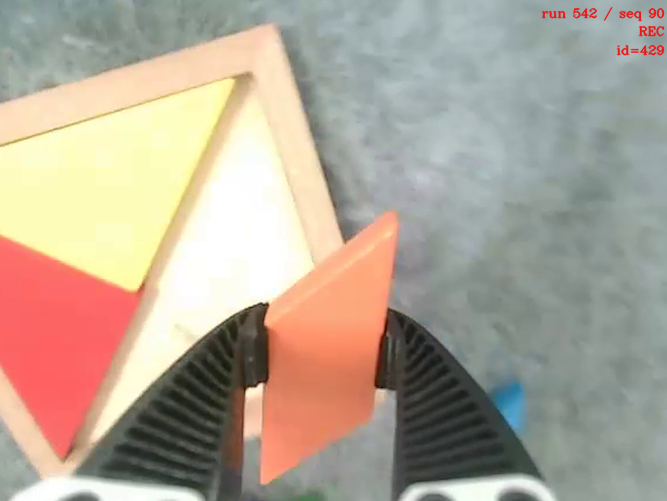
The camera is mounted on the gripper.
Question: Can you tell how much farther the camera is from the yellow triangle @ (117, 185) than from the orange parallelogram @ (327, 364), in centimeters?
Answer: 2.5

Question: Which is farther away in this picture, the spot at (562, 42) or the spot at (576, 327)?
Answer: spot at (576, 327)

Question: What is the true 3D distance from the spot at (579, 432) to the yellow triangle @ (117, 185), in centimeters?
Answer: 20.4

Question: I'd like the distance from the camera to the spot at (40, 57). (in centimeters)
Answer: 14.3

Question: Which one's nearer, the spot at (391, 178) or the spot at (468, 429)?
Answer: spot at (468, 429)

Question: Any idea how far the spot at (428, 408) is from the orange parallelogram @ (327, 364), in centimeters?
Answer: 3.6

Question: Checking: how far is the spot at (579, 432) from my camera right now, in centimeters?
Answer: 22.4

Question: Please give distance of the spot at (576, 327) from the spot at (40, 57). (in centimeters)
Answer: 20.0

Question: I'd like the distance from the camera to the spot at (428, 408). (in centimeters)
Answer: 9.6

